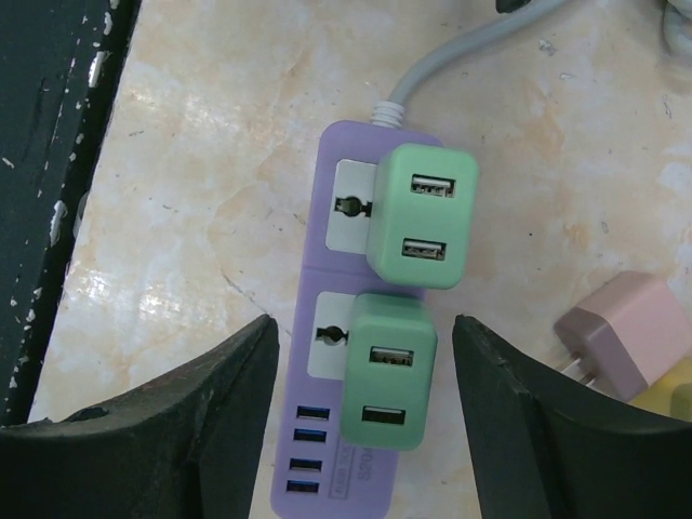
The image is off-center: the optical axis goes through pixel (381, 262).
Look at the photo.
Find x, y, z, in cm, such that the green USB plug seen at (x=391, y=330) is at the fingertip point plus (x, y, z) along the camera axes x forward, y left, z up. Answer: (-1.6, -0.7, 0.1)
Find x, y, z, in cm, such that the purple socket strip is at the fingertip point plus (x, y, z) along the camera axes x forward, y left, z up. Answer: (3.5, 1.6, -6.8)
